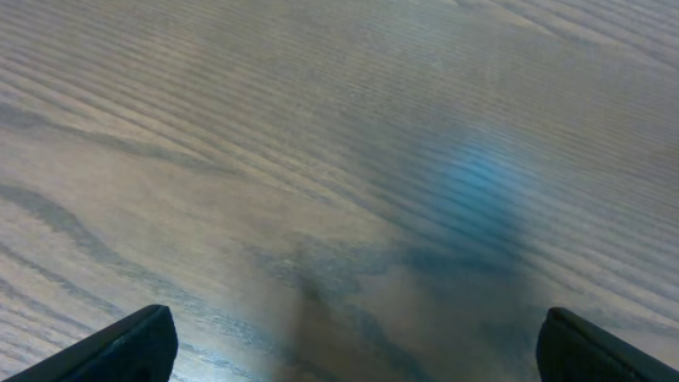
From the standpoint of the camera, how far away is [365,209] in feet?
0.698

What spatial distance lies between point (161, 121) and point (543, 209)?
0.727 feet

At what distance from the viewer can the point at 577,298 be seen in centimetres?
19.6

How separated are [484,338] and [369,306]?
0.057m

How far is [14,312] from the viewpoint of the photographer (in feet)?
0.608

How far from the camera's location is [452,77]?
0.254 meters

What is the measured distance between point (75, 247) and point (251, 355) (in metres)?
0.103

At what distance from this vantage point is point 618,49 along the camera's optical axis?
0.271m

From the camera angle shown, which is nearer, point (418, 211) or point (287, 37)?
point (418, 211)

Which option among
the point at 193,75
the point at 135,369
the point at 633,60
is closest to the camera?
the point at 135,369

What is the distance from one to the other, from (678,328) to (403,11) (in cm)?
24.7

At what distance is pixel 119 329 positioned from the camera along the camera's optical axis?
7.9cm

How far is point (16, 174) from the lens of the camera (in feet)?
0.702

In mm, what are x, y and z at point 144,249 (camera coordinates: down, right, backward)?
(29, -96, -200)

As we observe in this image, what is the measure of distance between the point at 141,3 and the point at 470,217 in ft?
0.835

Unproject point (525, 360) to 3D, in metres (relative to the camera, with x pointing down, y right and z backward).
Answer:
(0.080, 0.087, -0.183)

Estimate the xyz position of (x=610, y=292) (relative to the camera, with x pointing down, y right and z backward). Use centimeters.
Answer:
(5.2, 14.0, -19.8)

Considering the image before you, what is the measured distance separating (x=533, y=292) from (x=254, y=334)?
0.455ft

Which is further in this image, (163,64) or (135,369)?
(163,64)

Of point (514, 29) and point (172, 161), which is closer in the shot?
point (172, 161)

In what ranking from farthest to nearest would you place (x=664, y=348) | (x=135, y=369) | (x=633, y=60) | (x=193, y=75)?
(x=633, y=60) → (x=193, y=75) → (x=664, y=348) → (x=135, y=369)

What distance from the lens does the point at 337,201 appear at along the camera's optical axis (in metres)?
0.214

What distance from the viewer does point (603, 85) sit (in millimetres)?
257
